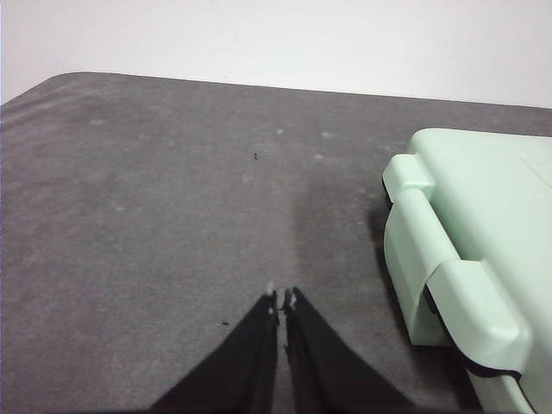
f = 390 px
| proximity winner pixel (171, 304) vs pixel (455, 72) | pixel (171, 304) |
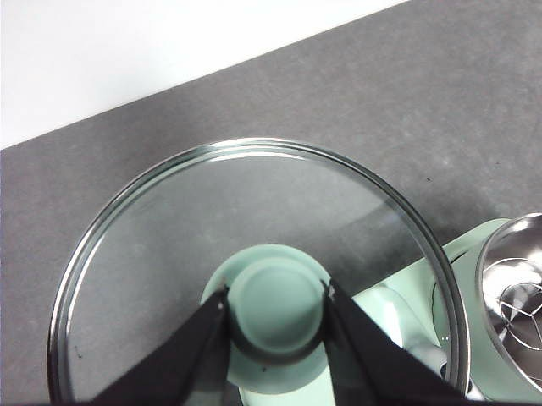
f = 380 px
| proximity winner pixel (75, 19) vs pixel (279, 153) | pixel (279, 153) |
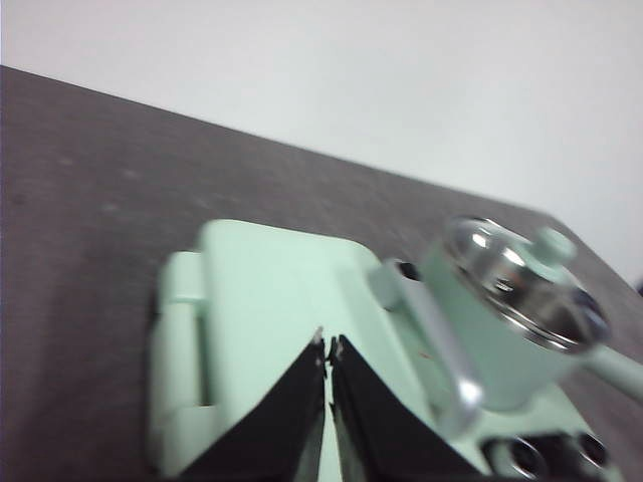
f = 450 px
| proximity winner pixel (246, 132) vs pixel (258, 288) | pixel (258, 288) |
